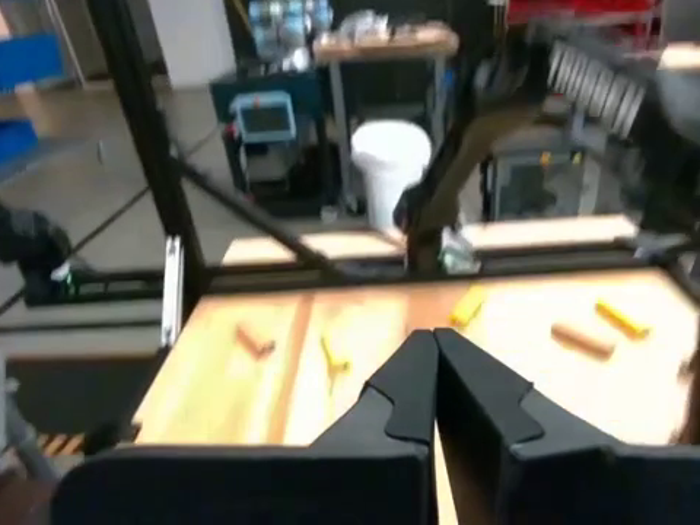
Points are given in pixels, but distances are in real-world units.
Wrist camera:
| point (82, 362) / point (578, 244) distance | 193.3 centimeters |
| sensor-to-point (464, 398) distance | 7.5 centimeters |
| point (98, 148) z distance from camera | 405.3 centimeters |
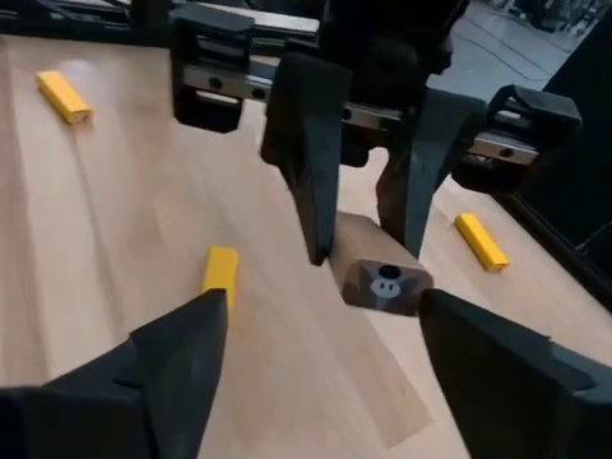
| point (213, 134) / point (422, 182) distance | 34.9 centimeters |
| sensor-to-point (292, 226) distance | 39.7 centimeters |
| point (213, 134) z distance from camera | 45.8 centimeters |
